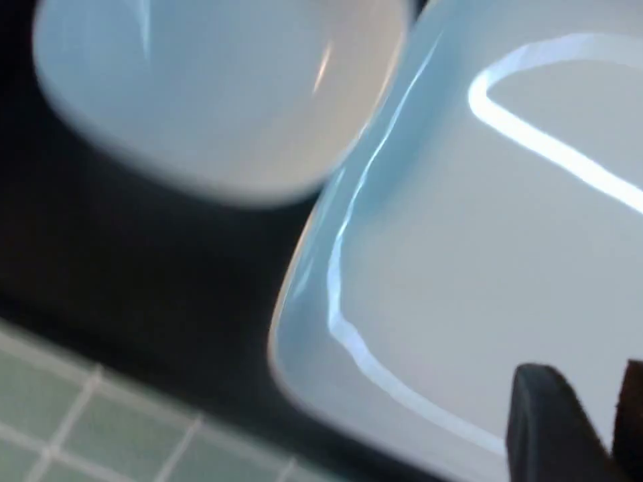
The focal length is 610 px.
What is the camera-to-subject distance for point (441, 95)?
255 millimetres

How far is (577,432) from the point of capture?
8.5 centimetres

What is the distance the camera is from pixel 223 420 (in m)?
0.273

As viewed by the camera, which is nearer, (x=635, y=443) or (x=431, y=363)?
(x=635, y=443)

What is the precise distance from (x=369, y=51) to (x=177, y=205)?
10.2 cm

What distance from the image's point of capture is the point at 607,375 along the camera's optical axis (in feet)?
0.900

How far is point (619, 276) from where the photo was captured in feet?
0.878

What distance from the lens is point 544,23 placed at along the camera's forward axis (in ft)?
0.812

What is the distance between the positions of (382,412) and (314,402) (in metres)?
0.031

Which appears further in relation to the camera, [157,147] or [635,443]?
[157,147]

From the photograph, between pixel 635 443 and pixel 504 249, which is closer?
pixel 635 443

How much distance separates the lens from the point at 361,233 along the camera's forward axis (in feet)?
0.861

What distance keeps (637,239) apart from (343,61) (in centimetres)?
15.3

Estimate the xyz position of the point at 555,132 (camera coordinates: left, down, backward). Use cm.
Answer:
(-10.2, -4.8, -25.9)

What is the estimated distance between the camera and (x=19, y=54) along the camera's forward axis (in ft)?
0.823

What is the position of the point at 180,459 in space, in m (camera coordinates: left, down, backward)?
(0.062, 0.097, -0.275)

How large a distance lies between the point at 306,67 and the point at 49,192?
11.6cm

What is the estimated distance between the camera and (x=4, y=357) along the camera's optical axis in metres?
0.266

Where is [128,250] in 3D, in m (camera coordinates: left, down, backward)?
(0.080, 0.004, -0.263)

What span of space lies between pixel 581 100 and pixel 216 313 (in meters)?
0.183
